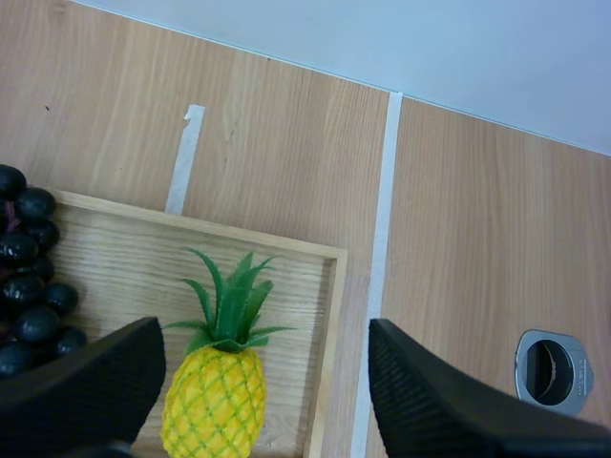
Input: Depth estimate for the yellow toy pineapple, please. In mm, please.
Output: about 198 millimeters
